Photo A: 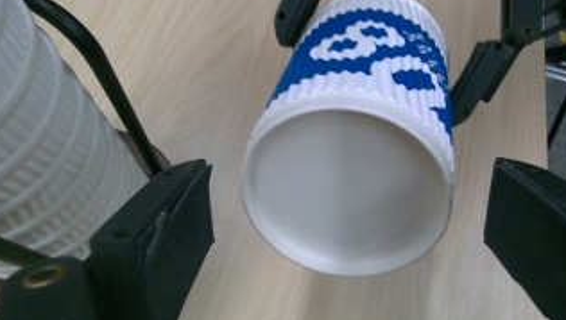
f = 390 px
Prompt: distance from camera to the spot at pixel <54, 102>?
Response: 124 millimetres.

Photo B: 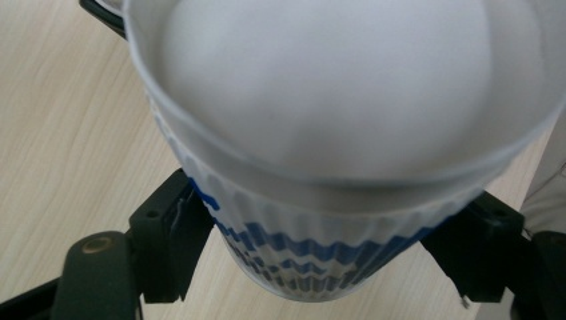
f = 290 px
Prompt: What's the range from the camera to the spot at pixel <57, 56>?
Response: 255 millimetres.

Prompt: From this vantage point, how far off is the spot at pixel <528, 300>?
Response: 62 millimetres.

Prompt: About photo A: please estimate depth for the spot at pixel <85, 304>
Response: 57 millimetres.

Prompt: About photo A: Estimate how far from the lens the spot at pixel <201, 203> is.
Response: 91 millimetres.

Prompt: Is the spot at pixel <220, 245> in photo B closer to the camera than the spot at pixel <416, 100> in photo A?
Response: Nope.

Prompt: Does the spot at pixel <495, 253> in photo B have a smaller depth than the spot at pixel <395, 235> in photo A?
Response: Yep.

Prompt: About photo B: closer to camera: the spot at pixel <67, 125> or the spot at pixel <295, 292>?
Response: The spot at pixel <295, 292>.

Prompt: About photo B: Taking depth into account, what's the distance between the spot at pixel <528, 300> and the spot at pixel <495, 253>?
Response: 10 millimetres.

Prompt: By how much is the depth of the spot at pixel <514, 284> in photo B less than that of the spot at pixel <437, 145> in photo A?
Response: 24 millimetres.

